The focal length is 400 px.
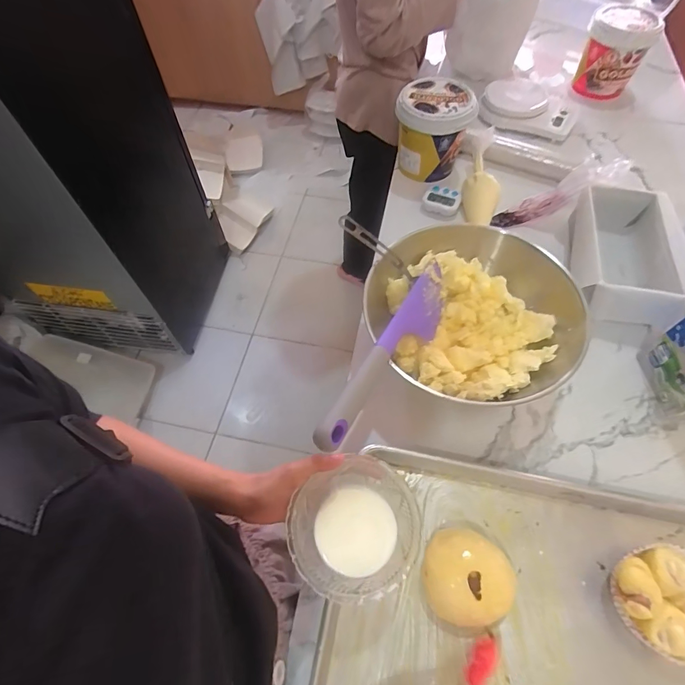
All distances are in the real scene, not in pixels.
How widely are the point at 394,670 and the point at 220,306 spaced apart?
1.355 metres

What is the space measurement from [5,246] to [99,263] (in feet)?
0.722

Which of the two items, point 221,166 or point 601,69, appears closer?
point 601,69

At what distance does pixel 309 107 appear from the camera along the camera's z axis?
1923mm

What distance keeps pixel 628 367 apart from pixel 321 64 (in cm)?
181.6

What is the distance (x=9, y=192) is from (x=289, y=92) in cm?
145.6

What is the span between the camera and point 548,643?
403 mm

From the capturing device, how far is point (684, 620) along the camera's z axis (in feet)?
1.276

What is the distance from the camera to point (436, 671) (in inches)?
15.34

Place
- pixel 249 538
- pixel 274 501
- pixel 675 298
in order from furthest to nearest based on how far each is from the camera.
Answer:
1. pixel 675 298
2. pixel 249 538
3. pixel 274 501

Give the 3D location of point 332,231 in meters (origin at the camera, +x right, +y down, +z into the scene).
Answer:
(-0.043, -0.484, 1.725)

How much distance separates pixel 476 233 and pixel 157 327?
3.502 feet

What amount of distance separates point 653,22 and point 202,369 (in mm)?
1470

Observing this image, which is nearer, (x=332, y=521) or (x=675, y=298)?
(x=332, y=521)

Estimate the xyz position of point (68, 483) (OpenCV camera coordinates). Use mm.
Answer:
(-141, 73, 206)

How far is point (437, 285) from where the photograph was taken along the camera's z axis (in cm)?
54.7

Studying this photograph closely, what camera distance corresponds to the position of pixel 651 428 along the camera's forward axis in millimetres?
509

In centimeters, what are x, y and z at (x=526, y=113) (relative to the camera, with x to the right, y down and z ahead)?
(36.5, -45.6, 79.1)

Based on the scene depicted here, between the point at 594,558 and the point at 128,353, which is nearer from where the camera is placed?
the point at 594,558

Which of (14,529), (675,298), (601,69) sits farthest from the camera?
(601,69)

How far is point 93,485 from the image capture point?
217mm

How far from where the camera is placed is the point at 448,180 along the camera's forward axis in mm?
797

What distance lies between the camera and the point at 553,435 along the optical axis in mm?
505
